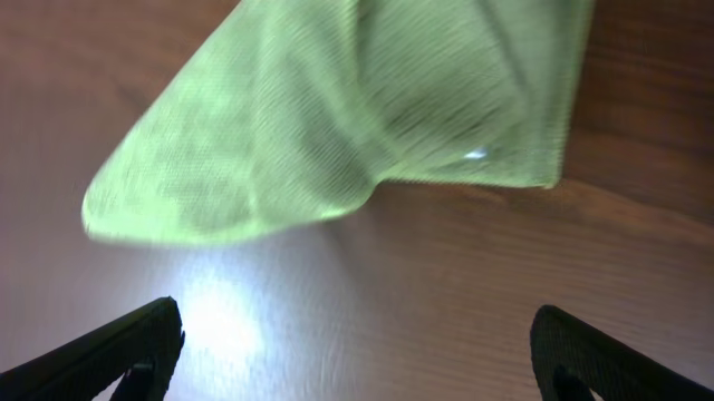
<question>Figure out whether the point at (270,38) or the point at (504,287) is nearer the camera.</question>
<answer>The point at (270,38)</answer>
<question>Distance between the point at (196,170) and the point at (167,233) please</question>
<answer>Around 3.5 centimetres</answer>
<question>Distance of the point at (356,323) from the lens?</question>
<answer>Around 19.3 centimetres</answer>
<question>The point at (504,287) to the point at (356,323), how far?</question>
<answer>Around 8.0 centimetres</answer>
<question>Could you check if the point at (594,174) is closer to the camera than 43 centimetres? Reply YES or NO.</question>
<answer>YES</answer>
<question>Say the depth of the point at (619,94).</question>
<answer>Around 17.9 centimetres</answer>
